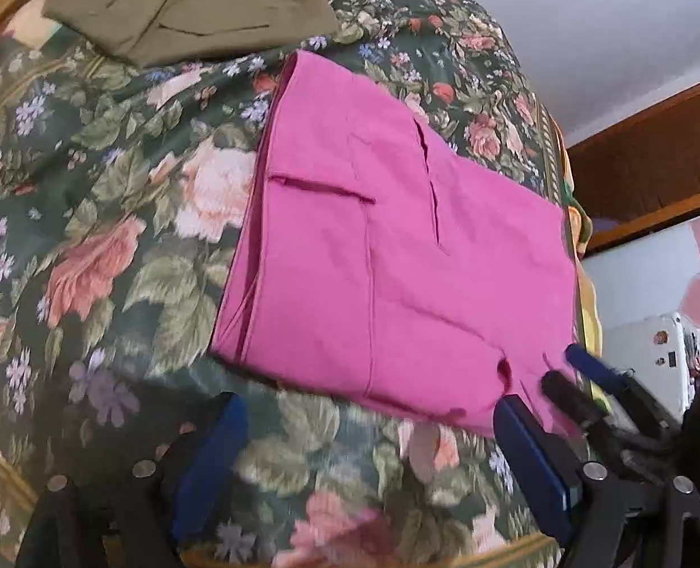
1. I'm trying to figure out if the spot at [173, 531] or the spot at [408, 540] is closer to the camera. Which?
The spot at [173, 531].
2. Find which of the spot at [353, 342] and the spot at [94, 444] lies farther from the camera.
The spot at [353, 342].
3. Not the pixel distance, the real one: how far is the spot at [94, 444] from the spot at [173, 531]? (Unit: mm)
About 53 mm.
